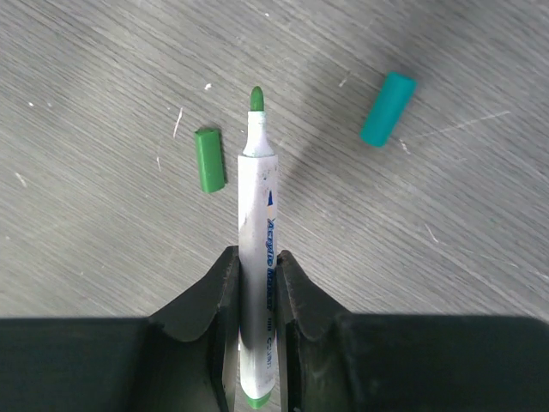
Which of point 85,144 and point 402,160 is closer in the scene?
point 402,160

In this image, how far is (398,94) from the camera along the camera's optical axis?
0.15 metres

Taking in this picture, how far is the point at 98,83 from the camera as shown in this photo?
185mm

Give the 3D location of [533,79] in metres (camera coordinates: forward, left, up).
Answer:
(0.151, -0.104, 0.051)

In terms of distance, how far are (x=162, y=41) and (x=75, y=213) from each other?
12.0cm

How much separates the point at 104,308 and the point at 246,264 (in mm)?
184

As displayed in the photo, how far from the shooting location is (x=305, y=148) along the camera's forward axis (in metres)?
0.18

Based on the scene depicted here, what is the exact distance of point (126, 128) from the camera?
19.3 cm

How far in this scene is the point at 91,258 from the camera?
238 millimetres

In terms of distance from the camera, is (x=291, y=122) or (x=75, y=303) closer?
(x=291, y=122)

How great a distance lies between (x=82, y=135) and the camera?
0.655 ft

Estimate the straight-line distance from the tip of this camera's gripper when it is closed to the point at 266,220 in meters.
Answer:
0.04

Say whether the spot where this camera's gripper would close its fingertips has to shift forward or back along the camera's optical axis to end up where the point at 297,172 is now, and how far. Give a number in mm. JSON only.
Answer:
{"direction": "forward", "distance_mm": 38}

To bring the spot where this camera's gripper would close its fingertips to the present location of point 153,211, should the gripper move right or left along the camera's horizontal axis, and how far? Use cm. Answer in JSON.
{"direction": "left", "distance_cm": 6.2}

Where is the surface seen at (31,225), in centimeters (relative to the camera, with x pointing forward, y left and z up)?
(23.5, 15.9, -1.3)

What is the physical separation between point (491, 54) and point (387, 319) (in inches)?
6.13

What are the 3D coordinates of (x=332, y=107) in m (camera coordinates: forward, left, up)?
(0.170, -0.026, 0.045)

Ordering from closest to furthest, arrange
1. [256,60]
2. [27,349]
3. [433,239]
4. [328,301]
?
[27,349] → [328,301] → [256,60] → [433,239]

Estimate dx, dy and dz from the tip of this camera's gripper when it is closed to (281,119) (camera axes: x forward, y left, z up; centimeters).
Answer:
(2.7, -1.1, 6.1)

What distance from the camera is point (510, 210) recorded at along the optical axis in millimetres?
175

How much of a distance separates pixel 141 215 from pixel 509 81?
19.3 centimetres

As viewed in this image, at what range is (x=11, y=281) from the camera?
0.26 meters

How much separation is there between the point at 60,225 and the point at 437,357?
24.9 cm

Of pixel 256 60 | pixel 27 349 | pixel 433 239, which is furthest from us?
pixel 433 239

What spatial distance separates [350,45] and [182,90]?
0.08m

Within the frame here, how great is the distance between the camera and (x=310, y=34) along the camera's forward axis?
15.8 centimetres

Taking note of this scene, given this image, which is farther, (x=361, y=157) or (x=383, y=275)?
(x=383, y=275)
